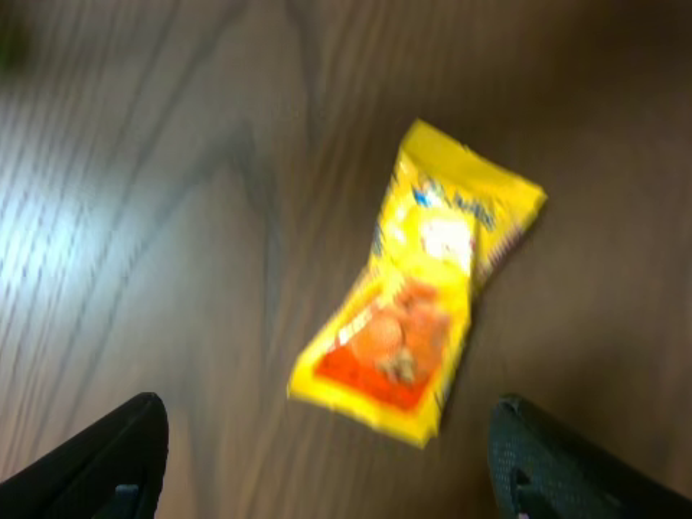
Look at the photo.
<question>On which side, left or right, of the fingers is the larger yellow packet at (x=378, y=361)?</question>
<answer>right</answer>
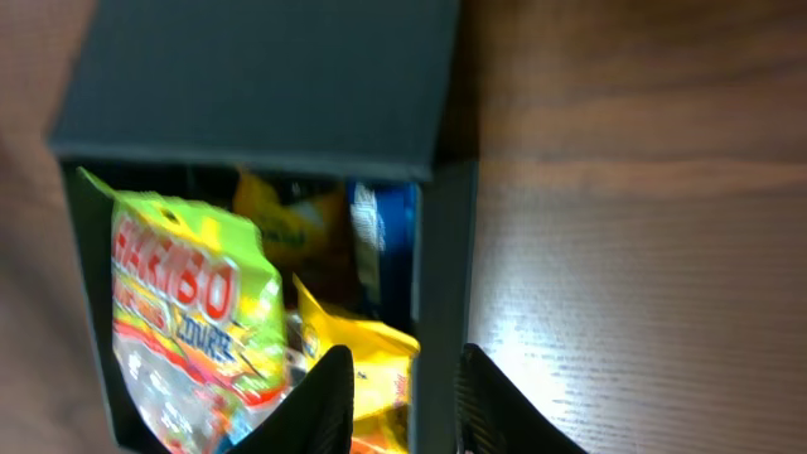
<question>On which side, left or right, of the fingers is the dark lid at (x=293, y=86)?</question>
<answer>left</answer>
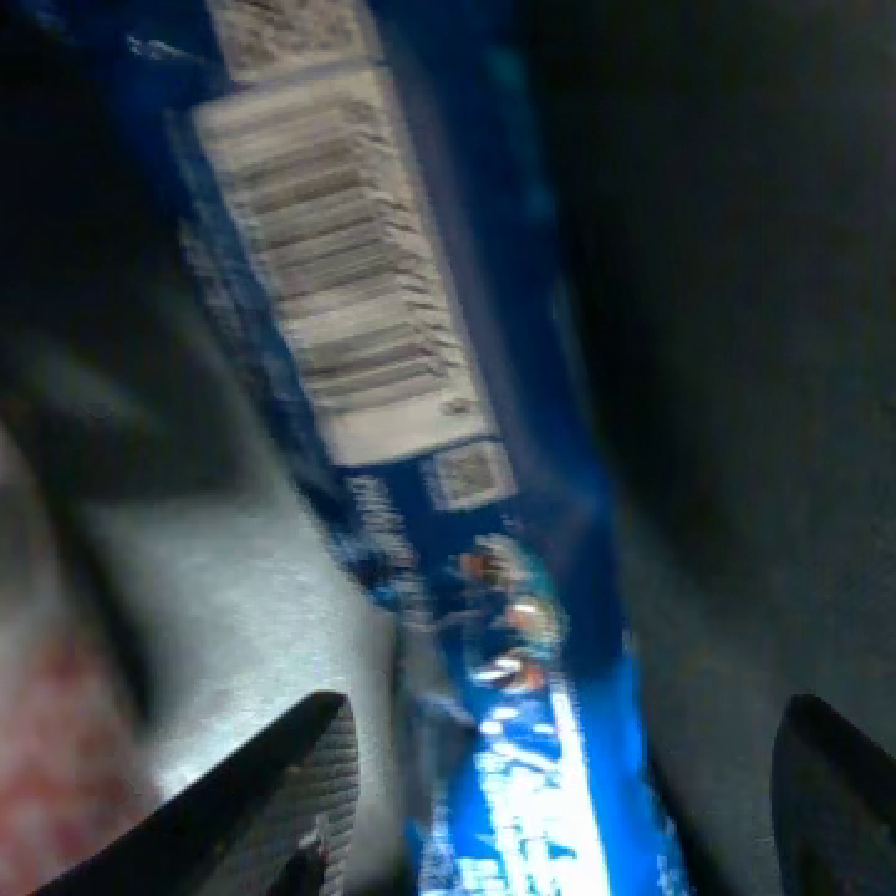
<question>On which side, left or right, of the fingers is the blue packet at (x=322, y=115)?</question>
<answer>left</answer>
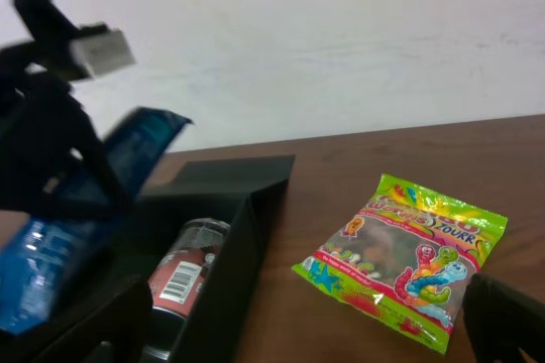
<question>On which side, left or right, of the fingers is the gummy bag at (x=394, y=265)?</question>
<answer>right</answer>
